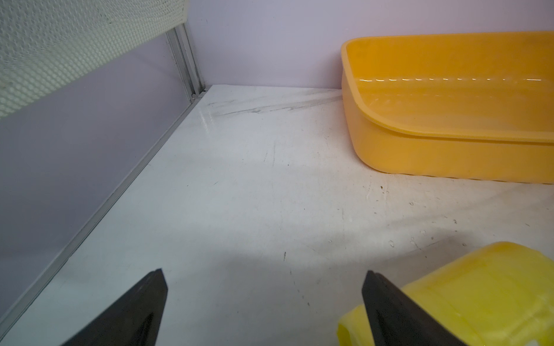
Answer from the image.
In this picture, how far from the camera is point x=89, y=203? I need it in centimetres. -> About 23.7 cm from the camera.
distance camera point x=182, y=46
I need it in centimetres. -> Close to 35.8 cm.
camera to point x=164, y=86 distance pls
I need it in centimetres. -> About 33.6 cm from the camera.
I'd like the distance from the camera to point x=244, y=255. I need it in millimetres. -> It's 178 mm away.
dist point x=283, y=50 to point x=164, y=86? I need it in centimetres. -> Somewhere around 22.7 cm.
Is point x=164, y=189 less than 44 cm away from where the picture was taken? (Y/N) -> Y
